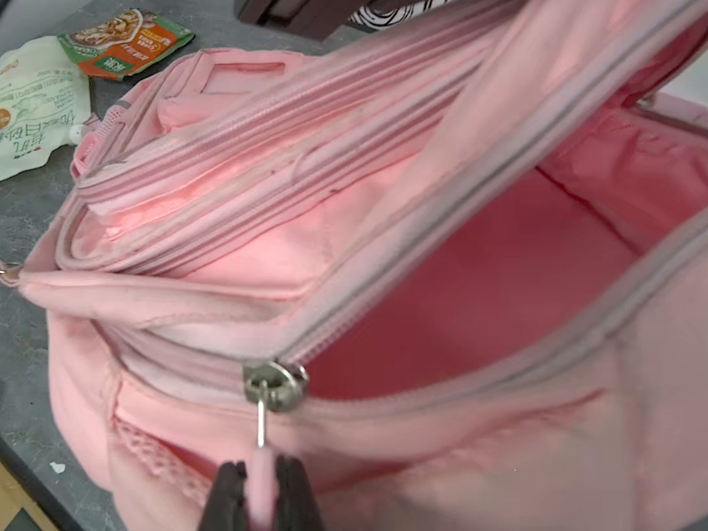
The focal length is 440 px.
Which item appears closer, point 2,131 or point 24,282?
point 24,282

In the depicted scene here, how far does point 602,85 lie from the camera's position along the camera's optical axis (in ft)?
0.362

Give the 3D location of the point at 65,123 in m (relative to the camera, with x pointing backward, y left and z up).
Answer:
(-0.419, 0.321, 0.148)

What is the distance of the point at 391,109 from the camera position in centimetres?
11.9

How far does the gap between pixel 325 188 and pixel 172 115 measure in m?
0.110

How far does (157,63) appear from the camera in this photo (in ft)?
1.571

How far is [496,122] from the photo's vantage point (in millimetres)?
103

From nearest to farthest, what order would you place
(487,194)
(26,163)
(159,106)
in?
(487,194), (159,106), (26,163)

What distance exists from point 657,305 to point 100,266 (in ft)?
0.483

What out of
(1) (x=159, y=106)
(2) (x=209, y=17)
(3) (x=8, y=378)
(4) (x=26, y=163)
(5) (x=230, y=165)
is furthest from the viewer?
(2) (x=209, y=17)

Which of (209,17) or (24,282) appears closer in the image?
(24,282)

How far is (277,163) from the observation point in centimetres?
11.7

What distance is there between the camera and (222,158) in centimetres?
12.3

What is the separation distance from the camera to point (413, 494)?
0.359ft

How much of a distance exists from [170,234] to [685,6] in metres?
0.134

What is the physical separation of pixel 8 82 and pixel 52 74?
0.059 meters

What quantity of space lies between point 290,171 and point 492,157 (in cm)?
4.9

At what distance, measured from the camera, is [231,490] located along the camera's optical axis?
0.080 meters

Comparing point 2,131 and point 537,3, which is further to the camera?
point 2,131

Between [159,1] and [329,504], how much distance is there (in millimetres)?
670

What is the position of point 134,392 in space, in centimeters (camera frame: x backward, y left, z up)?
(-9.7, 5.3, -2.9)

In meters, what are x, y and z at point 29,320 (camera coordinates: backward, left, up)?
(-0.311, 0.265, -0.044)

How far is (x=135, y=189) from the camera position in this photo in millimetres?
124
